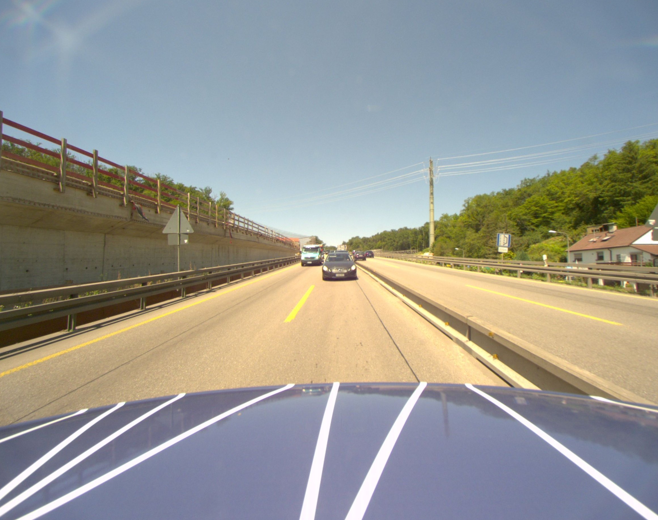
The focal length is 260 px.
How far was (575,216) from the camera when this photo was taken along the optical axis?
2898 inches

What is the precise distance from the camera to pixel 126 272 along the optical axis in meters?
12.7

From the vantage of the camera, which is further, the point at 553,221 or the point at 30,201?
the point at 553,221

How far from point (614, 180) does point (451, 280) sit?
63.9 meters

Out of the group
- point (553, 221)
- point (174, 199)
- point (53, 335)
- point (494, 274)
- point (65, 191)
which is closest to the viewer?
point (53, 335)

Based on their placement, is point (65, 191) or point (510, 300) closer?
point (510, 300)

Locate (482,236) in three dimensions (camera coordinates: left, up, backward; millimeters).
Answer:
(-47122, 7207, -77192)

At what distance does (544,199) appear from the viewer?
251ft

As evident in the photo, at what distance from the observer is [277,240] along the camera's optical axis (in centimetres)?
4137

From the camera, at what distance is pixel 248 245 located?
1148 inches

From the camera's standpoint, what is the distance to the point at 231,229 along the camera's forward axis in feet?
74.1

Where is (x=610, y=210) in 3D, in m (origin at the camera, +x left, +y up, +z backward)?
(-54.74, 9.64, -47.88)

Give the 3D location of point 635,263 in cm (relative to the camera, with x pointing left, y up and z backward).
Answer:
(-3681, -43, -2969)

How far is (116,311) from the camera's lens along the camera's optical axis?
7690 millimetres

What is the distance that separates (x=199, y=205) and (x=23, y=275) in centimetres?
938

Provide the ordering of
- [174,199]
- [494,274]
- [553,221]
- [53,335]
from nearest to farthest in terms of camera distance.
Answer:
1. [53,335]
2. [174,199]
3. [494,274]
4. [553,221]

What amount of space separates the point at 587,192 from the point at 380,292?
82.7 metres

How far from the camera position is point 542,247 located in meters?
58.9

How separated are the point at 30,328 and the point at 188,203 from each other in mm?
12307

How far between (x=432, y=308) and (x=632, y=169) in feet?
232

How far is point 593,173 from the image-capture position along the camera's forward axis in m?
66.3

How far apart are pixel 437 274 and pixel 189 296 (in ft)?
46.1

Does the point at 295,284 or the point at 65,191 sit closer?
the point at 65,191
